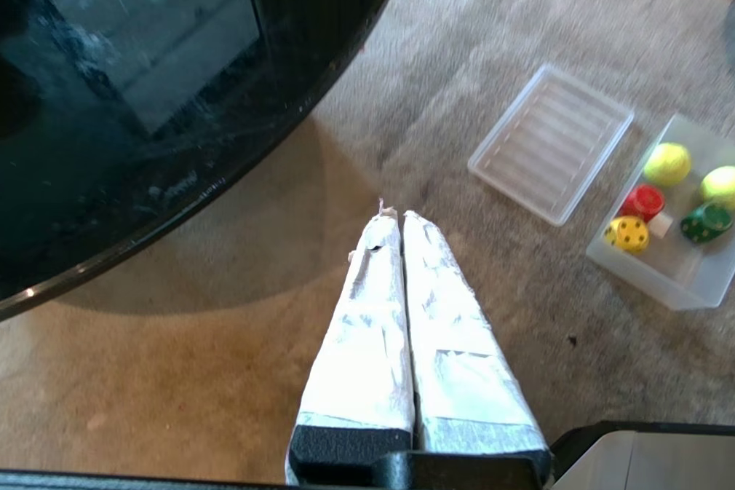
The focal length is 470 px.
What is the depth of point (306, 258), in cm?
76.1
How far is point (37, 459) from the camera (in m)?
0.669
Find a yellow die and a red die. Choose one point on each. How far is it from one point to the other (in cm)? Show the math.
Yellow die: at (626, 231), depth ≈ 71.1 cm
Red die: at (642, 205), depth ≈ 72.8 cm
Offset in the image plane ≈ 5.4 cm
Depth offset = 72.8 − 71.1 = 1.7 cm
Distance = √(offset in the image plane² + depth offset²) = √(5.4² + 1.7²) = 5.7 cm
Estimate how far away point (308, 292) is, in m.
0.743
